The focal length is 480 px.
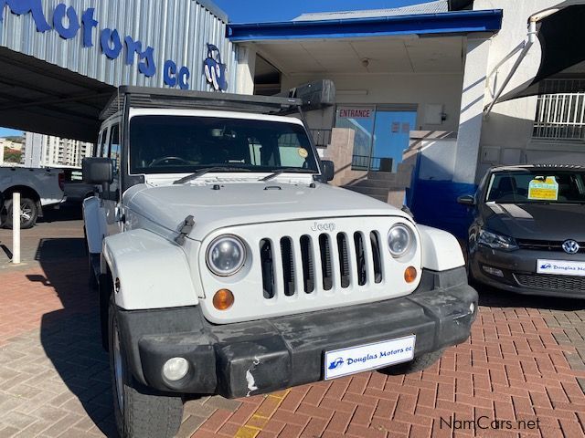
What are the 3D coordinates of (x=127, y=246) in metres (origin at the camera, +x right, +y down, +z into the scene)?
(-0.88, 0.15, 2.58)

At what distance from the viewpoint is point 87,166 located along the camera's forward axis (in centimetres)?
354

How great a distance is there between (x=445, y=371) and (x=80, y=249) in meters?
7.18

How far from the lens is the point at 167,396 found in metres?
2.43

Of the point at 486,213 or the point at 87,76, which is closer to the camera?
the point at 486,213

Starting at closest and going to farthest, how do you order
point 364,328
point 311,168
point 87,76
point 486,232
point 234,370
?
point 234,370
point 364,328
point 311,168
point 486,232
point 87,76

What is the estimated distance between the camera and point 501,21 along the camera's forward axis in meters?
9.84

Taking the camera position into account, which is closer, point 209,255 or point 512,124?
point 209,255

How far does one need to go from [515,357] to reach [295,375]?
2.59m

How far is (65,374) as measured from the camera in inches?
137

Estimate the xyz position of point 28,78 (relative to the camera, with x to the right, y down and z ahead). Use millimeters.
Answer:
(-6061, -3225, 11062)

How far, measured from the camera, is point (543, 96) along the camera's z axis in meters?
11.4

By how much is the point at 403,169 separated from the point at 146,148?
26.0 feet

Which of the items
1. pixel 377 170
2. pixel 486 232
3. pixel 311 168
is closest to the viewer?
pixel 311 168

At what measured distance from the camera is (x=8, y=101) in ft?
46.3

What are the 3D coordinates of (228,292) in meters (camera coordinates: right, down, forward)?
(-0.32, 0.37, 2.42)

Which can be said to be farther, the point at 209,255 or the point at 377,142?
the point at 377,142

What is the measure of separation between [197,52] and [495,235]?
28.4 ft

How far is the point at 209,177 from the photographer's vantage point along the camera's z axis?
3.61 meters

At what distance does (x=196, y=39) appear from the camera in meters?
11.3

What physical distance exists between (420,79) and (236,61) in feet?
17.3

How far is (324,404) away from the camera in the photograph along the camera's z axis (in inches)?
124

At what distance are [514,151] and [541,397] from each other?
358 inches
